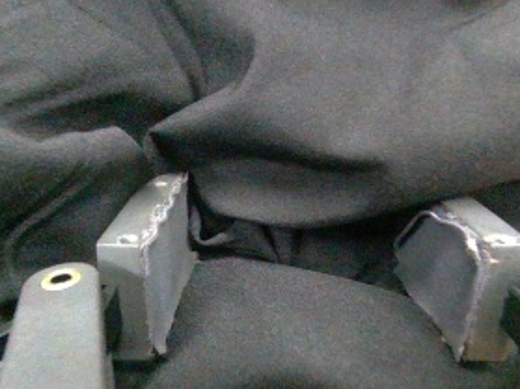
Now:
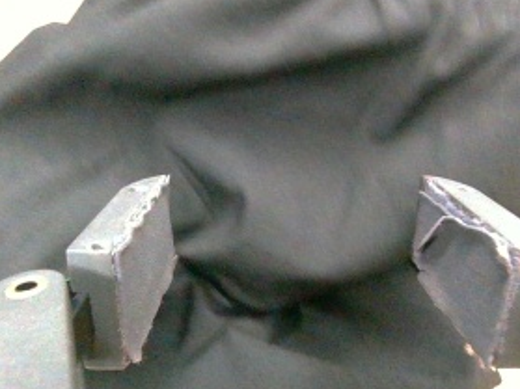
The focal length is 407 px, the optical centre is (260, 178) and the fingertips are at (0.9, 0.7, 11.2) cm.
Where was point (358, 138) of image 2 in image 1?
out of view
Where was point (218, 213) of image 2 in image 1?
[216, 69]
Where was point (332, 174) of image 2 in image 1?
[386, 37]
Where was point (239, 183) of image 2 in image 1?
[251, 33]
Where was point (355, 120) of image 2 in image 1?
out of view
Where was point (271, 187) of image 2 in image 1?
[294, 44]
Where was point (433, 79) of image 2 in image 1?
out of view
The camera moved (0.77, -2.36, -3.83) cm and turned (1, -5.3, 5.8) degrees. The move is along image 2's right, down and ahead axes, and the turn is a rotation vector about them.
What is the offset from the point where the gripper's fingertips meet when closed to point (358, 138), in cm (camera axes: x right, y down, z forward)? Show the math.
Match in image 1: out of view, so can't triangulate
Estimated depth ≈ 10.1 cm
Right of the camera = (x − centre x) × depth / focal length = (358 − 260) × 10.1 / 407 = 2.4 cm
Down from the camera = (y − centre y) × depth / focal length = (138 − 178) × 10.1 / 407 = -1.0 cm
Offset = (right, down, depth) − fingertips = (2.4, -1.0, 10.1) − (0.9, 0.7, 11.2) = (1.5, -1.7, -1.1) cm
Between the fingers? no
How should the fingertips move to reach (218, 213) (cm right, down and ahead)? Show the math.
Match in image 1: (216, 69)
Lens distortion: small
Without the rotation = (216, 69) rotated by (-1, 5.3, -5.8) degrees = (244, 80)
Disparity in y = 80 − 213 = -133 px
Pixels from centre = 80 − 178 = -98 px
Depth = (focal length × move down − pixels from centre × move ahead) / disparity = (407 × (-2.36) − (-98) × (-3.83)) / (-133) = (-960.52 − 375.34) / (-133) = -1335.86 / (-133) = 10.0 cm
Right of the camera = (x − centre x) × depth / focal length = (218 − 260) × 10.0 / 407 = -1.0 cm
Down from the camera = (y − centre y) × depth / focal length = (213 − 178) × 10.0 / 407 = 0.9 cm
Offset = (right, down, depth) − fingertips = (-1.0, 0.9, 10.0) − (0.9, 0.7, 11.2) = (-1.9, 0.2, -1.2) cm
Between the fingers? yes
